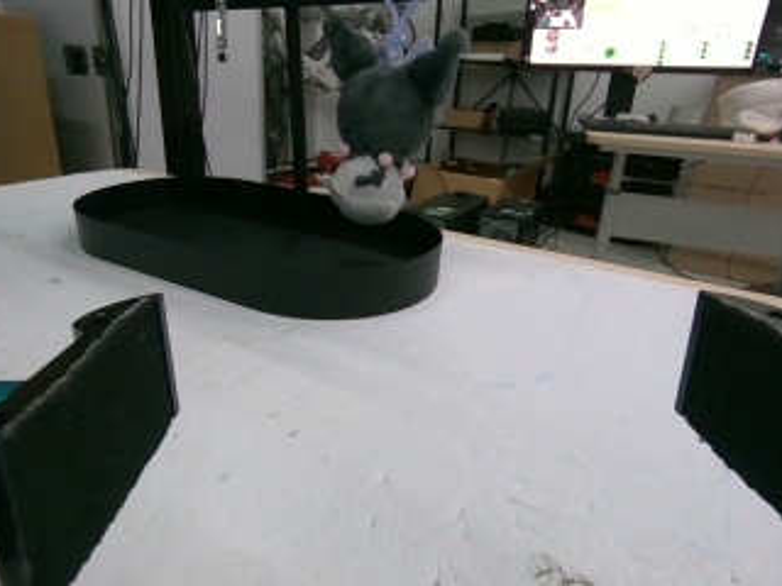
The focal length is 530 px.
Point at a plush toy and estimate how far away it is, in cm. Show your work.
Pixel: (397, 79)
Edge pixels: (372, 224), (394, 37)
Apparent size = √((394 − 372)² + (224 − 37)²) = 188 px
Physical size ≈ 11.8 cm
Depth = focal length × physical size ÷ apparent size = 530 × 11.8 ÷ 188 = 33.3 cm
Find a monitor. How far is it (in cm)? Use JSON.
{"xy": [590, 32], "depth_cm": 150.1}
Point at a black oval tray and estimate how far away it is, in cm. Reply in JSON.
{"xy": [248, 240], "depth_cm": 42.0}
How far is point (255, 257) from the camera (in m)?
0.386
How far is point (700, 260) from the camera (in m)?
2.136
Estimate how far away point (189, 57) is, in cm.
141.8
